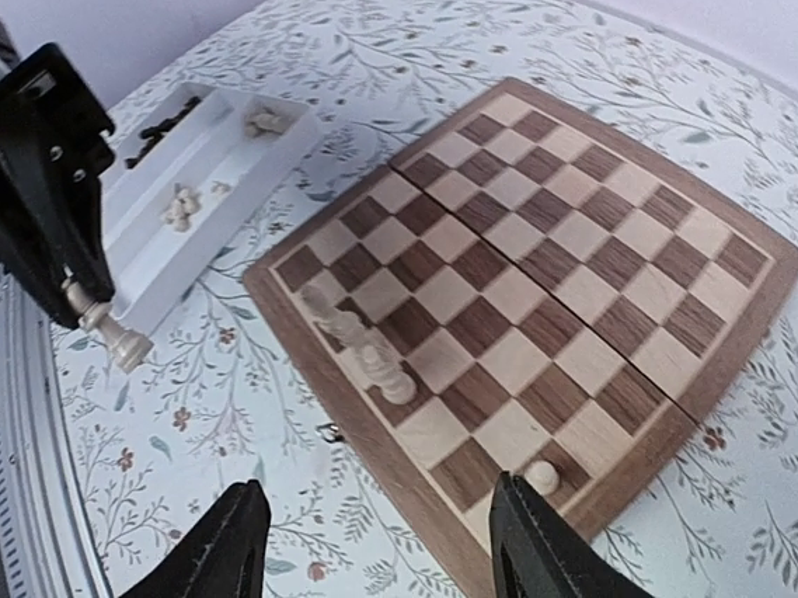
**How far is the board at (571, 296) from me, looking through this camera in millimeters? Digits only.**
260

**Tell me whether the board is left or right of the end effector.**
right

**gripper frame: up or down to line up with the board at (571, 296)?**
down

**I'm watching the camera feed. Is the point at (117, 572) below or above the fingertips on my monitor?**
below

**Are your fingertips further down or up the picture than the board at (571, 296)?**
down

